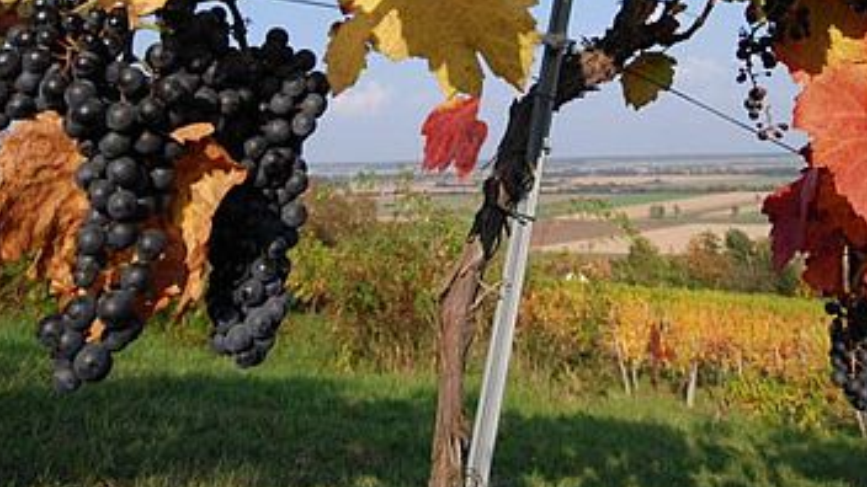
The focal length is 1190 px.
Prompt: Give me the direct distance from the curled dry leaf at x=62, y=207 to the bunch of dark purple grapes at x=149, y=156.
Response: ~50 mm

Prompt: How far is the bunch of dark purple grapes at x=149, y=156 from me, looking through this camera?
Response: ~497 mm

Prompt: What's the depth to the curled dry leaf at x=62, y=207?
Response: ~513 mm

